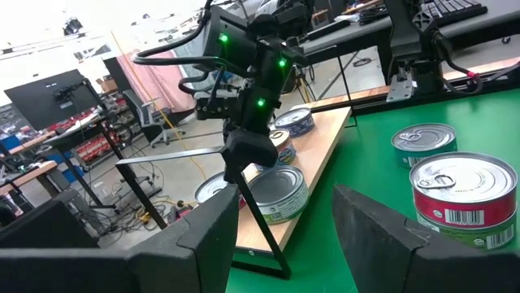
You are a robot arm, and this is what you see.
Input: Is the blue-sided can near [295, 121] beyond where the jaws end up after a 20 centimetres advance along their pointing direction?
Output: yes
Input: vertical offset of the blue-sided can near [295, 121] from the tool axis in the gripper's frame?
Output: 7.5 centimetres down
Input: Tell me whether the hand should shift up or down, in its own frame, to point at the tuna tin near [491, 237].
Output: down
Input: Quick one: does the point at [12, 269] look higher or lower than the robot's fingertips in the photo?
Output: lower
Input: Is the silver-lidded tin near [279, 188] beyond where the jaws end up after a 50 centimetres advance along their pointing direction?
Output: no
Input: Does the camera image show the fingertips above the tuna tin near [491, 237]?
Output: yes
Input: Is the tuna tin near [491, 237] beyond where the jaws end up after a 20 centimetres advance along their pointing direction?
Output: no
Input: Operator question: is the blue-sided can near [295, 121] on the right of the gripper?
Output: yes
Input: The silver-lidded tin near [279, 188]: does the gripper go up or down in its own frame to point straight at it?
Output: down
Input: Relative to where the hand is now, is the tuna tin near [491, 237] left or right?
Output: right
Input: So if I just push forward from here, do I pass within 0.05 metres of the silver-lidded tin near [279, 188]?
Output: no
